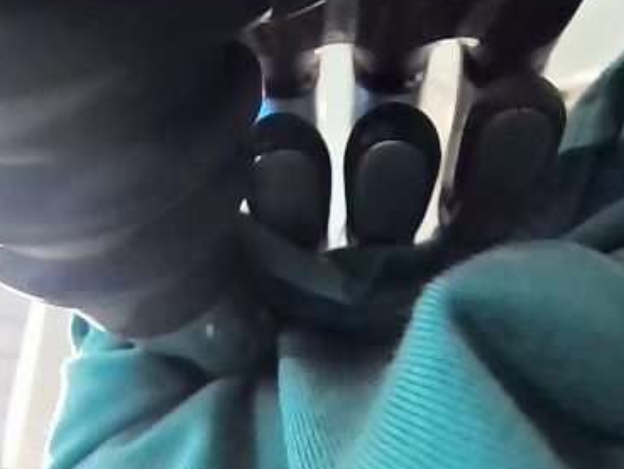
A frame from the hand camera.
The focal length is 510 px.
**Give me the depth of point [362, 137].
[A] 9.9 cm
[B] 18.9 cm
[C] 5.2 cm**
A

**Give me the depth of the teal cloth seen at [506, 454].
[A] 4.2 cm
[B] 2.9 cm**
A

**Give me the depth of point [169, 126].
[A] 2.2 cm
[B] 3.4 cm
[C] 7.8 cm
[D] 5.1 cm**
D

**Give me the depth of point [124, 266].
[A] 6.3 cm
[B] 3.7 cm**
A

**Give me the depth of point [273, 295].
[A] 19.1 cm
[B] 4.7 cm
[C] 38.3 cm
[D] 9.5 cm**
D

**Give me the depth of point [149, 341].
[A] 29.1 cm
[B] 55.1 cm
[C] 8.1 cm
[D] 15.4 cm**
C

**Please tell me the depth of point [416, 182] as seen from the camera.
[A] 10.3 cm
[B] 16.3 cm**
A

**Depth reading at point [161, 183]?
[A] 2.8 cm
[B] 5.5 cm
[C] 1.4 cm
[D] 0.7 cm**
B

